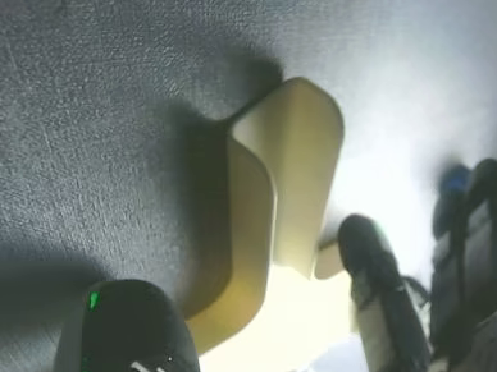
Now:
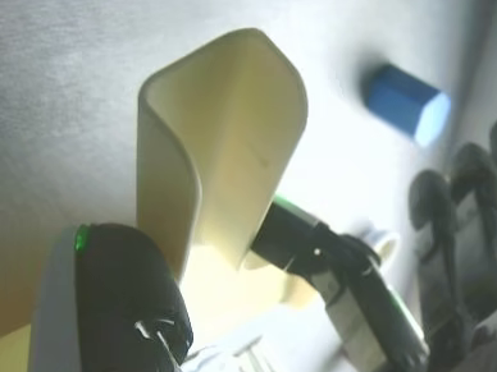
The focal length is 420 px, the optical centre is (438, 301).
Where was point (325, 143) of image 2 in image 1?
[408, 225]
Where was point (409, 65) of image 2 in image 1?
[472, 166]
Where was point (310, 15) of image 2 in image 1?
[423, 141]
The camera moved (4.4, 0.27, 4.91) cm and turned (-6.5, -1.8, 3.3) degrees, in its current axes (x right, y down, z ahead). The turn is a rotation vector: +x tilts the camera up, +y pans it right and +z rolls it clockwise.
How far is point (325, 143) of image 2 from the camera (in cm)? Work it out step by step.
In image 1: (408, 225)
Lens distortion: small
Corrected for the turn = (408, 225) rotated by (6.5, 1.8, -3.3) degrees = (415, 176)
Shift in x = 415 - 325 = 90 px
Pixels from centre = 415 - 438 = -23 px
Depth = (focal length * move right - pixels from centre * move ahead) / shift = (420 * 4.4 - (-23) * 4.91) / 90 = (1848 - (-112.93)) / 90 = 1960.93 / 90 = 21.8 cm
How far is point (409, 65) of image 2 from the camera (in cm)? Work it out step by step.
In image 1: (472, 166)
Lens distortion: small
Corrected for the turn = (472, 166) rotated by (6.5, 1.8, -3.3) degrees = (478, 108)
Shift in x = 478 - 409 = 69 px
Pixels from centre = 478 - 438 = 40 px
Depth = (focal length * move right - pixels from centre * move ahead) / shift = (420 * 4.4 - 40 * 4.91) / 69 = (1848 - 196.4) / 69 = 1651.6 / 69 = 23.9 cm
